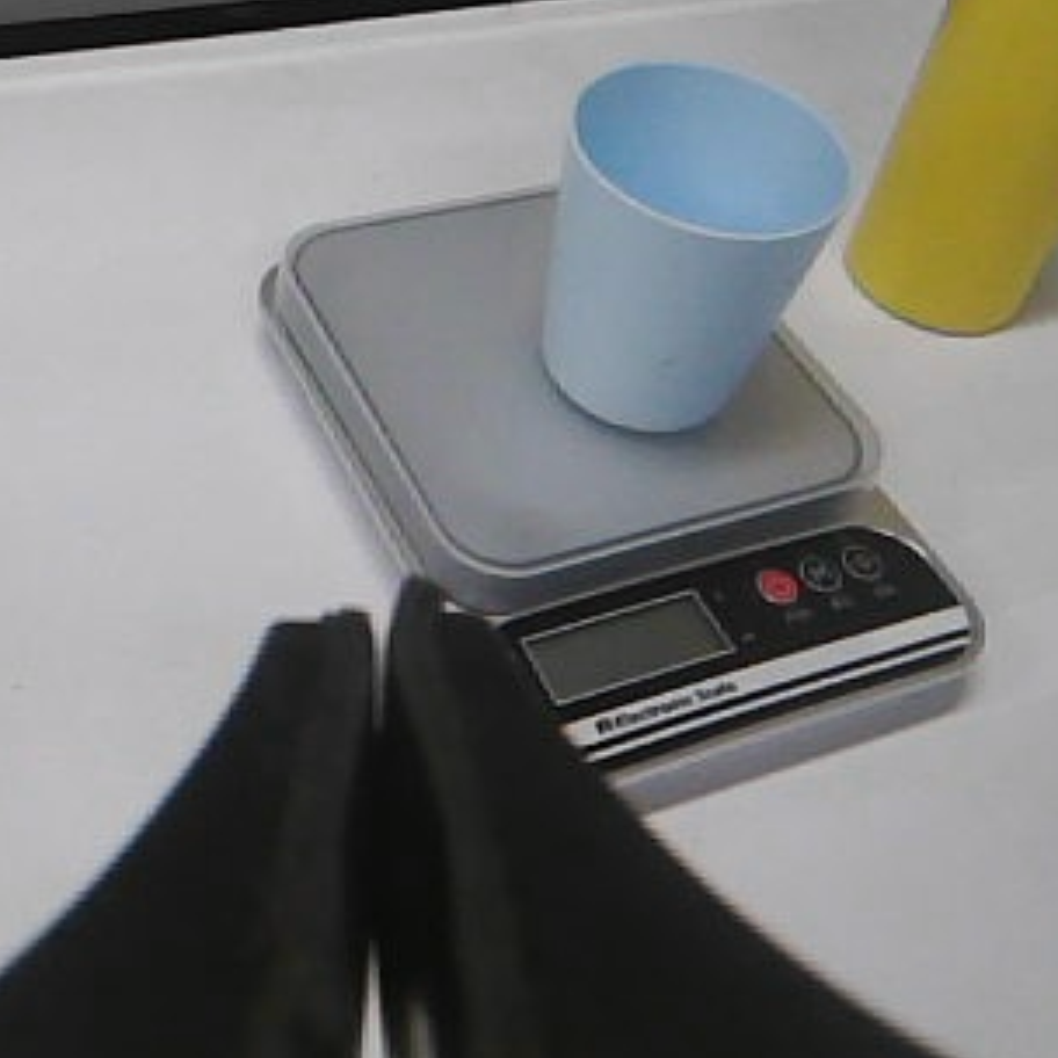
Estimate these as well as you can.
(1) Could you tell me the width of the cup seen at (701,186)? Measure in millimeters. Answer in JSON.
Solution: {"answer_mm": 64}
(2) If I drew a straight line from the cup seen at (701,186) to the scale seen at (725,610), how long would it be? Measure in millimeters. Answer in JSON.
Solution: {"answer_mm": 118}
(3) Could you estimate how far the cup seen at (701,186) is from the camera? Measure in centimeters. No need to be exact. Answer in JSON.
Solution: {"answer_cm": 48}
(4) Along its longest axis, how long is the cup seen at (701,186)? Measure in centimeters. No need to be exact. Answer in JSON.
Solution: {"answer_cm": 10}
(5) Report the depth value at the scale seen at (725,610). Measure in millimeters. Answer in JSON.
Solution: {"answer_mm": 457}
